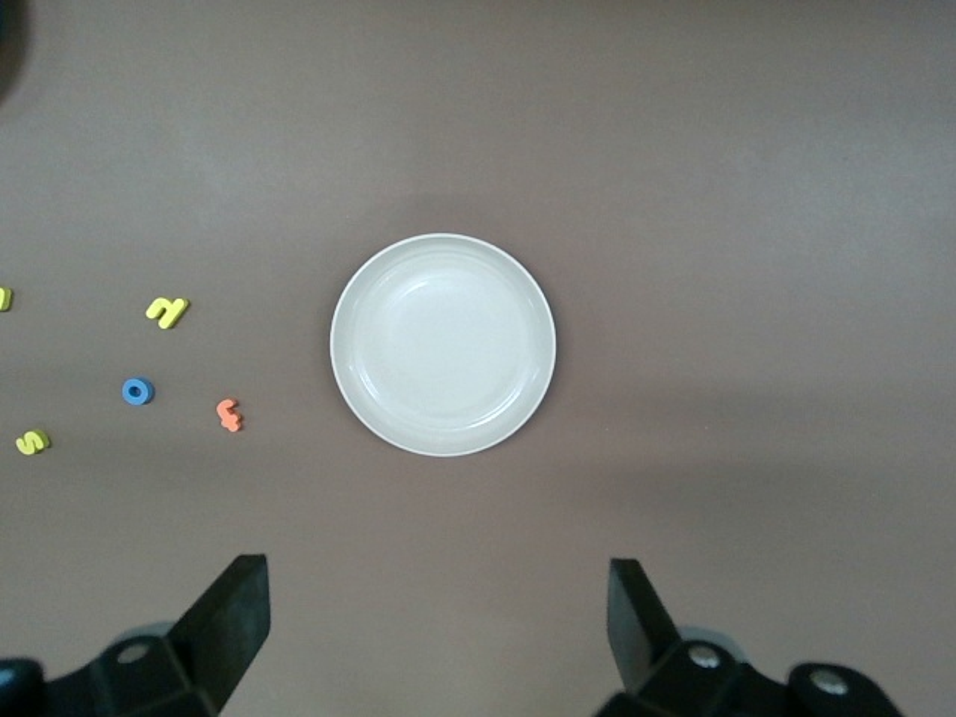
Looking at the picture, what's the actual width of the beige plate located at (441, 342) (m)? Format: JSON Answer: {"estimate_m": 0.200}
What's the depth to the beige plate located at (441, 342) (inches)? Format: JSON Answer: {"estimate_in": 20.8}
